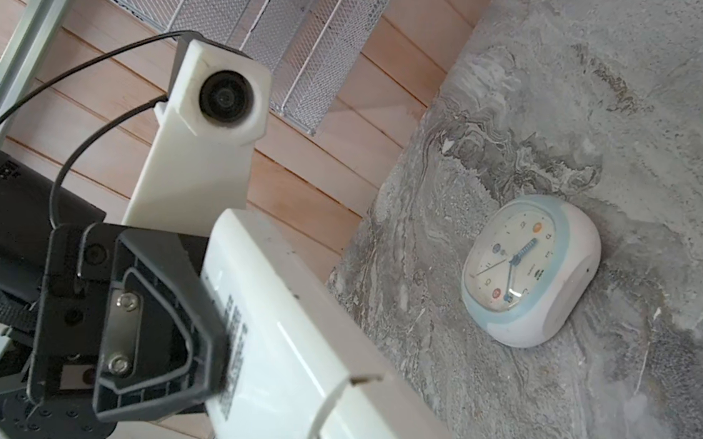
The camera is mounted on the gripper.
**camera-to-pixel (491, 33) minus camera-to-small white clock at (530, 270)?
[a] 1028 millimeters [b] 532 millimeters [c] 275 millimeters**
[c] 275 millimeters

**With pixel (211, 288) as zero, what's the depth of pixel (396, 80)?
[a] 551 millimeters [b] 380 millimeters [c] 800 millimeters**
[a] 551 millimeters

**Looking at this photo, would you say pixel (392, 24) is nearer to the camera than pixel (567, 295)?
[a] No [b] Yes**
[a] No

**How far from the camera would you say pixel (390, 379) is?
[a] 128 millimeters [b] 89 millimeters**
[b] 89 millimeters

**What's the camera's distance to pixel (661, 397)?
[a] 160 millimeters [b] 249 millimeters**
[b] 249 millimeters

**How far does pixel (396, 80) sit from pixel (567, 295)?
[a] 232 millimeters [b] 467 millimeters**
[b] 467 millimeters

